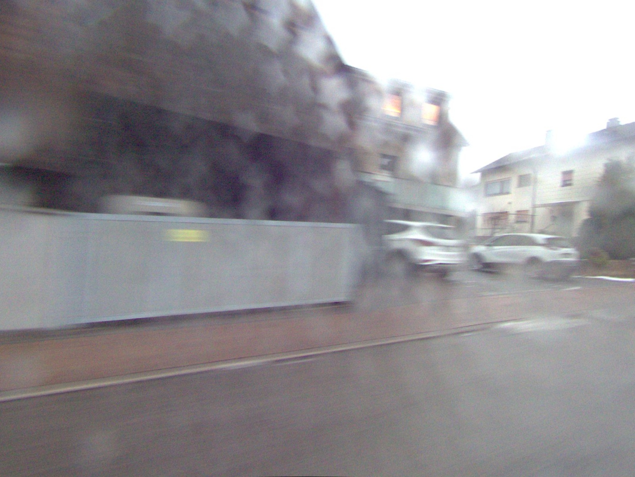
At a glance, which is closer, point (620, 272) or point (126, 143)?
point (126, 143)

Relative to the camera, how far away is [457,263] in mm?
11544

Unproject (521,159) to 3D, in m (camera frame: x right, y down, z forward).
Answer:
(15.84, -5.89, 30.80)

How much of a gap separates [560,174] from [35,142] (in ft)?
99.3

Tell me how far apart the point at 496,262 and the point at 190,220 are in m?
12.7

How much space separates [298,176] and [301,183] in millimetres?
228

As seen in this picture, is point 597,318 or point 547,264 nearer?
point 597,318

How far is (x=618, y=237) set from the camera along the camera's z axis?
16.7 m

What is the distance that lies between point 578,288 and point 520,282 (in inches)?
59.1

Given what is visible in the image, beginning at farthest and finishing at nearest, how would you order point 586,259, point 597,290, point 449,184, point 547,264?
point 449,184 → point 586,259 → point 547,264 → point 597,290

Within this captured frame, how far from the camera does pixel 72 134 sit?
19.0 feet

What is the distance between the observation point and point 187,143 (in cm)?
1003

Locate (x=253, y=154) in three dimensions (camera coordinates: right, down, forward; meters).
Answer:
(-1.75, -2.21, 10.66)

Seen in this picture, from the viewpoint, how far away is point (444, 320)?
7.14 m

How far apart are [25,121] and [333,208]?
5735 mm

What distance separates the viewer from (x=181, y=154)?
37.7 ft

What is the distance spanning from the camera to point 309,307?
312 inches

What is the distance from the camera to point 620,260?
17.3 meters

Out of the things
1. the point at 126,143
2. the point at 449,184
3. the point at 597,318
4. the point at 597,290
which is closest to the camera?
the point at 597,318

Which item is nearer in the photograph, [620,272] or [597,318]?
[597,318]

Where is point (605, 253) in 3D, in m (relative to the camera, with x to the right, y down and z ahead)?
(12.13, 0.60, 16.80)

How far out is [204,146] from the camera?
406 inches

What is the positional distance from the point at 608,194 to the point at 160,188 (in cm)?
1797
